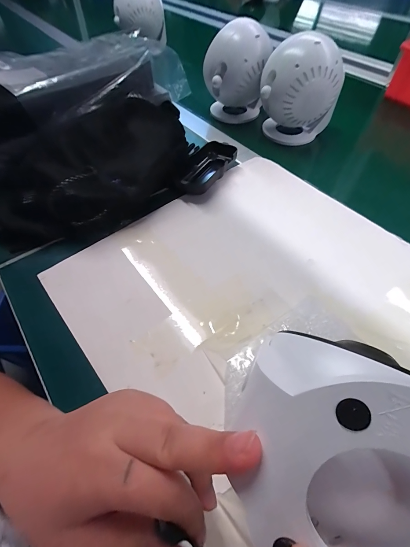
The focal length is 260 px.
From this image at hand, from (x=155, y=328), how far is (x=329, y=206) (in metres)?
0.274

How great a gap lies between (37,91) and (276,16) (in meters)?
1.231

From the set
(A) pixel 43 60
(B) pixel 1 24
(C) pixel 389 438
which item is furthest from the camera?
(B) pixel 1 24

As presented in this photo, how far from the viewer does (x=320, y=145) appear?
72.8cm

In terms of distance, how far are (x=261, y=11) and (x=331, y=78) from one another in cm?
95.4

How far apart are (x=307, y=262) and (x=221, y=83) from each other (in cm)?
33.4

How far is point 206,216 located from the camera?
1.110 ft

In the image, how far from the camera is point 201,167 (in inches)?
15.47

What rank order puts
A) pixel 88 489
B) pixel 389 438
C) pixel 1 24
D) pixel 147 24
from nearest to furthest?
pixel 389 438, pixel 88 489, pixel 147 24, pixel 1 24

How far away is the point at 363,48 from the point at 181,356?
1048mm

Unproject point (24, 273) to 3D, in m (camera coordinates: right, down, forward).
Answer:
(-0.199, 0.000, 0.292)

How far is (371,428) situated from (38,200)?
1.166 ft

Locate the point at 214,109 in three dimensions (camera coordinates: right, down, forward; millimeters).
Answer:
(17, -310, 500)

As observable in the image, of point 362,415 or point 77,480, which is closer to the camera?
point 362,415

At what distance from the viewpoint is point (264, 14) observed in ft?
3.320

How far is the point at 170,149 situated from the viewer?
0.354 metres

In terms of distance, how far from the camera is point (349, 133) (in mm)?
703

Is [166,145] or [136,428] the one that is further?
[166,145]

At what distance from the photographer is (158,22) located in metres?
0.651

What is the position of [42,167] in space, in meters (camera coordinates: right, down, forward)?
(-0.180, -0.117, 0.291)

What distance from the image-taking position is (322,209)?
1.140ft

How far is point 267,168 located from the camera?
1.269 feet
